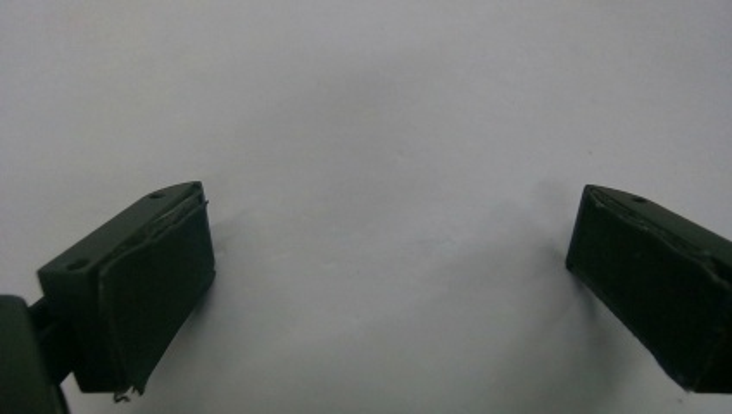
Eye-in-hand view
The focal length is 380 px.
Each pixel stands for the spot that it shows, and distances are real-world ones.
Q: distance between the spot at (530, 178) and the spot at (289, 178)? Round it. 8 centimetres
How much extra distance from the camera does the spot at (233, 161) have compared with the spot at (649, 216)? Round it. The gap is 5 centimetres.
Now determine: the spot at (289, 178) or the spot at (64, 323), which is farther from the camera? The spot at (289, 178), it's more distant.
